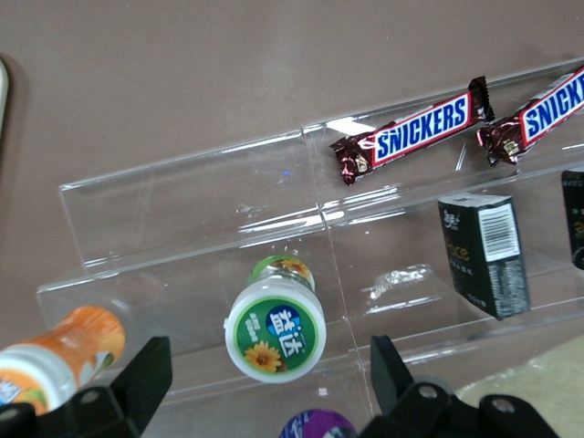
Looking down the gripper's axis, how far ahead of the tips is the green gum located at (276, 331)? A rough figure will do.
3cm

